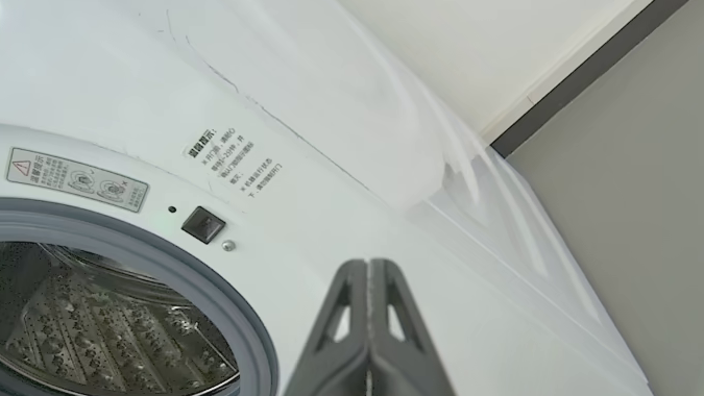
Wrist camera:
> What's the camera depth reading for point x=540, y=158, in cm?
91.6
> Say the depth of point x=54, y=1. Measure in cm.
25.6
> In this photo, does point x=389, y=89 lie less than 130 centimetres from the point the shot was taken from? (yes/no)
yes
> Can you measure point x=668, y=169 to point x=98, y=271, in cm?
87.3
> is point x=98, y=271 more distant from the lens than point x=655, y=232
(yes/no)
yes
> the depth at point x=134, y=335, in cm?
78.9
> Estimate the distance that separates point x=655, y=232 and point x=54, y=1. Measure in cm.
67.0
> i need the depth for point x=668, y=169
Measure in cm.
68.7
